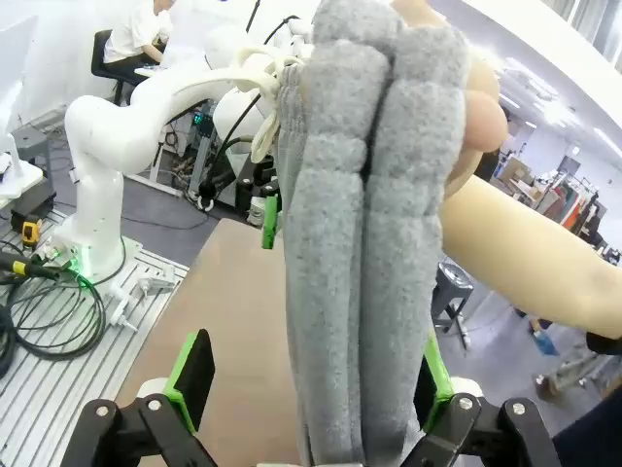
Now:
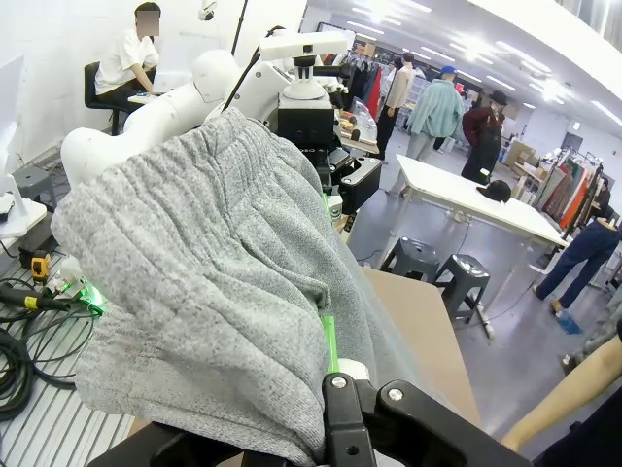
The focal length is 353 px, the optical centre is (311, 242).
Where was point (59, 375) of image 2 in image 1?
[42, 344]
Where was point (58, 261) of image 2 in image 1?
[50, 227]
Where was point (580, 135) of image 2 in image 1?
[578, 160]
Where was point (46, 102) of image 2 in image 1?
[51, 65]
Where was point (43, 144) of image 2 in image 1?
[43, 106]
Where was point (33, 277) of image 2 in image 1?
[23, 242]
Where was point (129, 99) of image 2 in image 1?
[136, 71]
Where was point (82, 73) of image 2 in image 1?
[92, 39]
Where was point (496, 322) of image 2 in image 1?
[474, 334]
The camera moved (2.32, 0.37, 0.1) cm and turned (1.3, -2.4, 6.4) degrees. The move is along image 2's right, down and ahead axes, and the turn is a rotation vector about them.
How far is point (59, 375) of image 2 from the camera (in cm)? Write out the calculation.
In image 1: (42, 344)
Lens distortion: too large to triangulate
Depth ≈ 54.1 cm
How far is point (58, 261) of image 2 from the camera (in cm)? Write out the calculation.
In image 1: (50, 227)
Lens distortion: too large to triangulate
Depth ≈ 77.1 cm
